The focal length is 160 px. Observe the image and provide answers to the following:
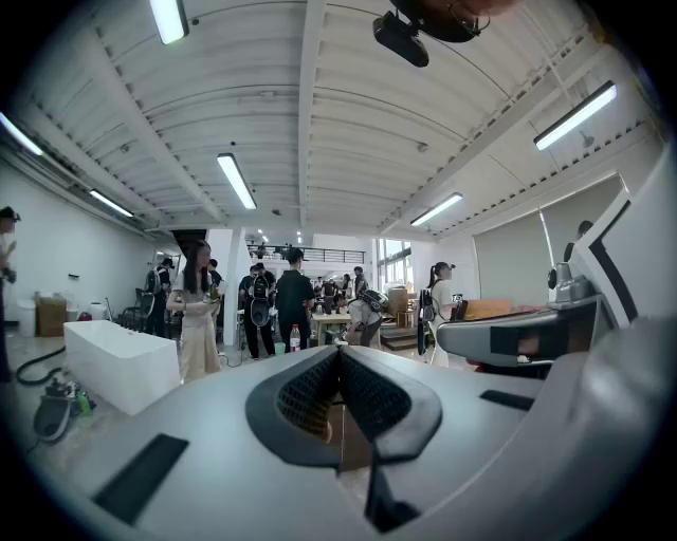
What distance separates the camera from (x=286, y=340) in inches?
69.10

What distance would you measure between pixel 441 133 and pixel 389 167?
83.5cm

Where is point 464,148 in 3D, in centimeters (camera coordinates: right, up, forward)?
(163.4, 155.0, 144.1)

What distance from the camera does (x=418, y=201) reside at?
8.555 ft

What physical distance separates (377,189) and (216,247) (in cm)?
385.1

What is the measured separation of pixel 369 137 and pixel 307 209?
6.553ft

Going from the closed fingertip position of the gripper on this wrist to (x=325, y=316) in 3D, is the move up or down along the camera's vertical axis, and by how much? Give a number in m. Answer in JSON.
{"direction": "down", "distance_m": 0.952}

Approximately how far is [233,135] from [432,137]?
2.34 meters

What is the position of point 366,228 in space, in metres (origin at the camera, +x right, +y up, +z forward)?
(0.743, 1.038, 4.078)

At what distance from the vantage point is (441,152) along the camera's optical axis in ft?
5.28

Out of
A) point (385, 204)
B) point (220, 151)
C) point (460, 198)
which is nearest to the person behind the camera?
point (220, 151)

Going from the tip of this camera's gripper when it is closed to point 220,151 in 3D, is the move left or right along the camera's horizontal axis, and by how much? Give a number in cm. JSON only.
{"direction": "left", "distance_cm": 154.3}

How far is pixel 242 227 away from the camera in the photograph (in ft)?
10.95

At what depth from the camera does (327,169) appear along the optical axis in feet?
6.90

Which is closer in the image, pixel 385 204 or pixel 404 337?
pixel 385 204

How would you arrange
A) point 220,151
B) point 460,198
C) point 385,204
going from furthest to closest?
point 385,204 → point 460,198 → point 220,151

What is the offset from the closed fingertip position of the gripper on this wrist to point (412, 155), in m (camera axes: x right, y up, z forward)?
(0.972, 1.550, 1.644)

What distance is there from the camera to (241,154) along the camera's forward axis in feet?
5.47

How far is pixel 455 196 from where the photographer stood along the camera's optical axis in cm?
204.1

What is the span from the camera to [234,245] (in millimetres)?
3243

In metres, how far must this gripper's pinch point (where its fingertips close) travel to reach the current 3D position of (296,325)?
1.07

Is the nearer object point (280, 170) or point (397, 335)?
point (280, 170)

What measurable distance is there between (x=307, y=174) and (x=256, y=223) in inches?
75.50

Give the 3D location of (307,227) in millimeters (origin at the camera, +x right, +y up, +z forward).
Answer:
(-738, 975, 3725)

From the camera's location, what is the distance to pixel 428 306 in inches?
75.82

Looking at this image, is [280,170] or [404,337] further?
[404,337]

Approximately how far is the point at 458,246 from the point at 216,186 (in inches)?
226.51
